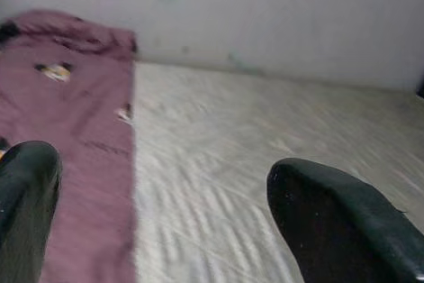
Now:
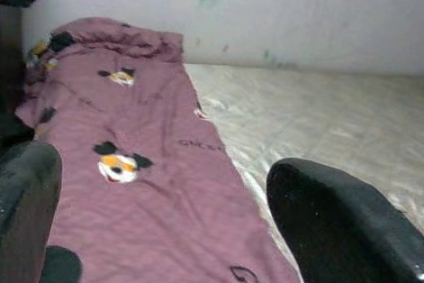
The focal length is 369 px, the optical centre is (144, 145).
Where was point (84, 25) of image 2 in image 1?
[31, 16]
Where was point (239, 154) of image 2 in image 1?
[150, 160]
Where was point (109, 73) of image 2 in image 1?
[45, 67]
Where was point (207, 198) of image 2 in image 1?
[79, 206]
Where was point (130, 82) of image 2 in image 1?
[65, 78]
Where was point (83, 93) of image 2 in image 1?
[6, 86]
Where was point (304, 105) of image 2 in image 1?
[252, 114]
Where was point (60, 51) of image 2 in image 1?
[5, 42]
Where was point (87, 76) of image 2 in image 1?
[21, 68]
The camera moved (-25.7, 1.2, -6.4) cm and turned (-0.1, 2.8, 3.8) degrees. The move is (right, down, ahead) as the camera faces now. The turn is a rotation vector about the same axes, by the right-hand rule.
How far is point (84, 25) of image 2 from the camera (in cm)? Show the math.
In image 1: (31, 16)
Lens distortion: small
With the camera's turn undone = (31, 16) rotated by (0.1, -2.8, -3.8) degrees = (2, 22)
Disparity in x = 2 − 84 = -82 px
Pixels from centre = 2 − 144 = -142 px
Depth = (focal length × move right − pixels from centre × move ahead) / disparity = (369 × (-25.7) − (-142) × (-6.4)) / (-82) = (-9483.3 − 908.8) / (-82) = -10392.1 / (-82) = 126.7 cm
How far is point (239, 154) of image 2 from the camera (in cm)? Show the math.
In image 1: (150, 160)
Lens distortion: small
With the camera's turn undone = (150, 160) rotated by (0.1, -2.8, -3.8) degrees = (133, 160)
Disparity in x = 133 − 239 = -106 px
Pixels from centre = 133 − 144 = -11 px
Depth = (focal length × move right − pixels from centre × move ahead) / disparity = (369 × (-25.7) − (-11) × (-6.4)) / (-106) = (-9483.3 − 70.4) / (-106) = -9553.7 / (-106) = 90.1 cm
